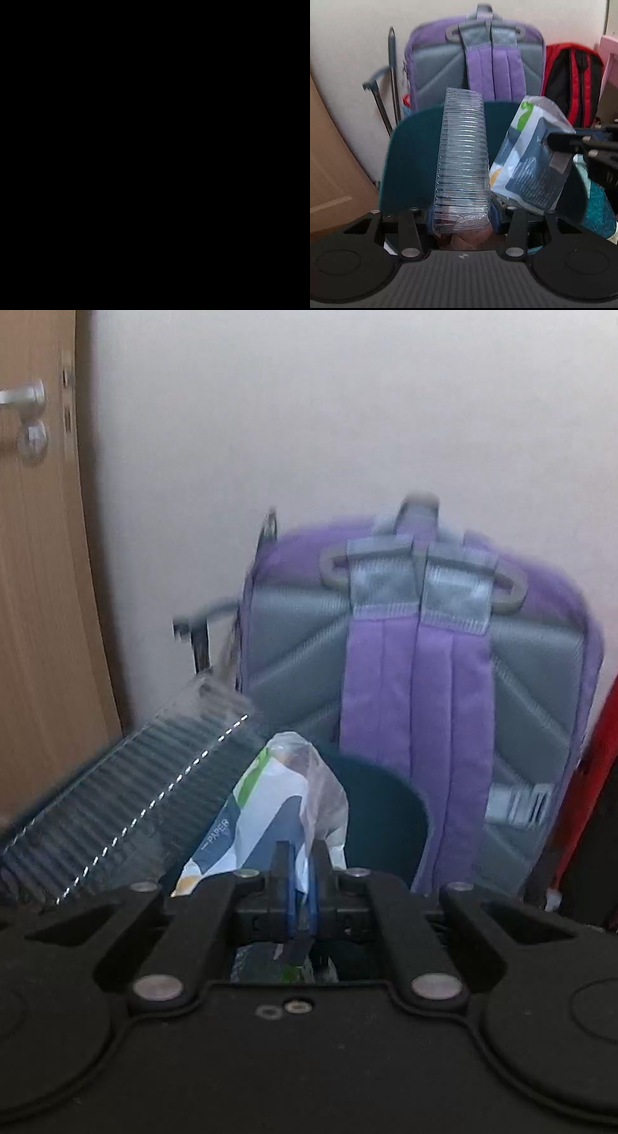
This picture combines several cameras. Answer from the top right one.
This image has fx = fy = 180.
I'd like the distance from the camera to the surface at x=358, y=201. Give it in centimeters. approx. 72.7 cm
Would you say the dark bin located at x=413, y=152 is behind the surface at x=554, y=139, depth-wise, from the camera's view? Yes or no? yes
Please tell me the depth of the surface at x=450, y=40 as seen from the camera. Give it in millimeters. approx. 275 mm
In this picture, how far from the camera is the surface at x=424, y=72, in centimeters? approx. 31.1 cm
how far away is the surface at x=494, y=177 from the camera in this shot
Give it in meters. approx. 0.183 m
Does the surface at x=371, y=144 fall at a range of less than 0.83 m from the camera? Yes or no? yes
